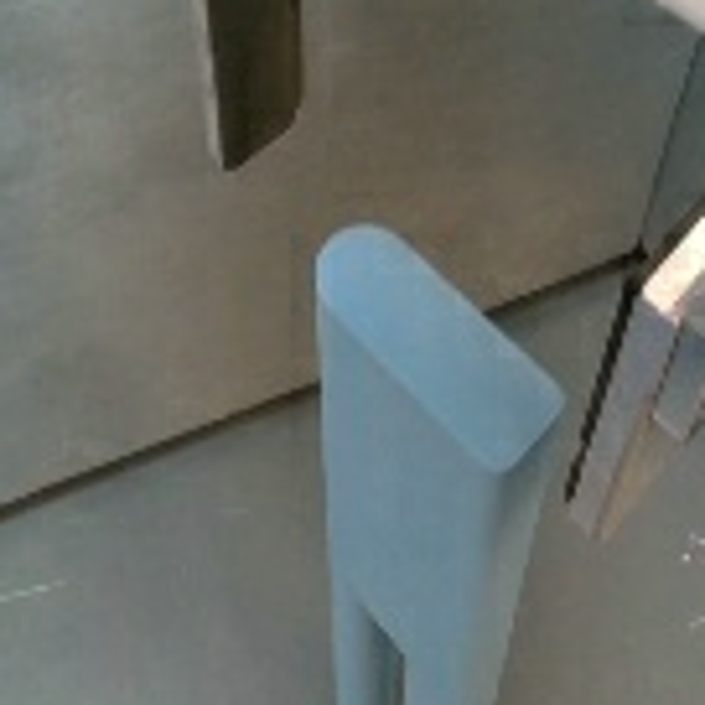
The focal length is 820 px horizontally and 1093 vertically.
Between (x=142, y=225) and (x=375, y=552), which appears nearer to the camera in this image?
(x=375, y=552)

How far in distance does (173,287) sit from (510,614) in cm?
18.6

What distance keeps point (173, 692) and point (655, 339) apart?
0.705 ft

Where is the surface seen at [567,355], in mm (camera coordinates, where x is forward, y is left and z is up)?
(349, -92, -1)

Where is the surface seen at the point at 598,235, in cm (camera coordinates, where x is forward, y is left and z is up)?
(36.6, -11.0, 3.9)

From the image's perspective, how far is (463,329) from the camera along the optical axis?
151 millimetres

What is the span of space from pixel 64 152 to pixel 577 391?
213 mm

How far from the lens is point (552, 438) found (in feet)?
0.474

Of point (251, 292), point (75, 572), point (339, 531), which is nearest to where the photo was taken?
point (339, 531)

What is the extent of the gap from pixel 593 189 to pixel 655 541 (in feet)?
0.404

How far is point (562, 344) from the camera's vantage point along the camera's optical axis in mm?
353

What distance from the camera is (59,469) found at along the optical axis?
1.014ft

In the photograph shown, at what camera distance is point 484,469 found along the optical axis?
13.7 centimetres

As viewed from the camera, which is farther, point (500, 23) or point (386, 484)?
point (500, 23)

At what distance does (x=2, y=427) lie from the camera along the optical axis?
0.993ft

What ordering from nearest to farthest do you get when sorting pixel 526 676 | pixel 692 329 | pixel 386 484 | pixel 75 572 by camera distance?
pixel 692 329
pixel 386 484
pixel 526 676
pixel 75 572

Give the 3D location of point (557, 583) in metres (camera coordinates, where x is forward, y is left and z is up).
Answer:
(0.294, -0.075, -0.064)

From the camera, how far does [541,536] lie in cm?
30.5

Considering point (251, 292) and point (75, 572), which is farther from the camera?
point (251, 292)

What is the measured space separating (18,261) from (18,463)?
0.186ft

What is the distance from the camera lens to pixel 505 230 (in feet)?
1.157

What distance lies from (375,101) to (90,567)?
0.176 m

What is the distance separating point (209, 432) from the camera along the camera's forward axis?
1.081ft
